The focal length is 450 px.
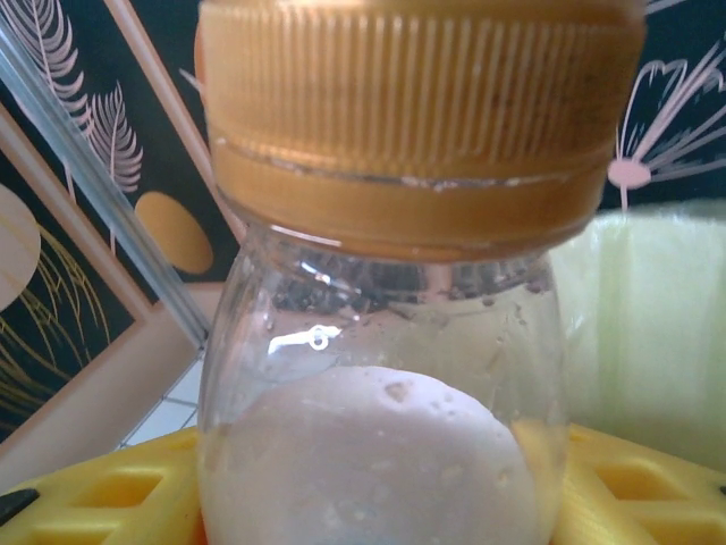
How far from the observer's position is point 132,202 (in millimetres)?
829

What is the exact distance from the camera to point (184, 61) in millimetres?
589

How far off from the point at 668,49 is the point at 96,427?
97.5 cm

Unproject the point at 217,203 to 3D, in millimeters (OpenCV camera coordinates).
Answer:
(-240, -121, 738)

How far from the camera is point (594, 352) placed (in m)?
0.384

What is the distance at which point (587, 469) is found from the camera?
0.068m

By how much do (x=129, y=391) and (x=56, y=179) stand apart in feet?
1.329

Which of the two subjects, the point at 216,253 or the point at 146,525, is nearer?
the point at 146,525

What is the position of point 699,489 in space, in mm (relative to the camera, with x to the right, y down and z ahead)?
(47, 29, 62)

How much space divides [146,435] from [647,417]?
0.734 meters

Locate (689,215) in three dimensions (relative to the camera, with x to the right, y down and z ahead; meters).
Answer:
(0.216, -0.041, 0.293)

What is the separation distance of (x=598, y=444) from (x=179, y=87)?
683 millimetres

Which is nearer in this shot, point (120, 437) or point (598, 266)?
point (598, 266)

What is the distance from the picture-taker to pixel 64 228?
0.769m

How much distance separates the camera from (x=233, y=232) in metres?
0.768

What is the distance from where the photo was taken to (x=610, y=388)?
15.63 inches

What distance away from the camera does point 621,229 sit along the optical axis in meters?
0.321

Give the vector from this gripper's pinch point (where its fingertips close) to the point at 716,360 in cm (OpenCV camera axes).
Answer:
(25.4, 2.6, 22.8)

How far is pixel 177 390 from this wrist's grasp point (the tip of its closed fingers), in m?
0.837

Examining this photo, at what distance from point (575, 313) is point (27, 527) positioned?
384 millimetres

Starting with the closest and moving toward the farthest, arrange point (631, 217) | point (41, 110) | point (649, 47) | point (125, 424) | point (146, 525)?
point (146, 525)
point (631, 217)
point (649, 47)
point (41, 110)
point (125, 424)

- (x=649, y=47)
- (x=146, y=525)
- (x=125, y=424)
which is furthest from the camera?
(x=125, y=424)

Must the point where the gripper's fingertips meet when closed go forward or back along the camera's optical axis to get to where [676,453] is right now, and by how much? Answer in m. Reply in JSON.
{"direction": "forward", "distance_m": 0.293}

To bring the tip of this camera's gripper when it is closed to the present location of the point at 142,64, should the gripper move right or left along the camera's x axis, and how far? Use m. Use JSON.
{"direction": "left", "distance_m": 0.309}

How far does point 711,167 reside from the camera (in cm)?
42.7

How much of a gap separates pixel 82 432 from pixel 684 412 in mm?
879

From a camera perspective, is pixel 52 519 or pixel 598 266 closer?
pixel 52 519
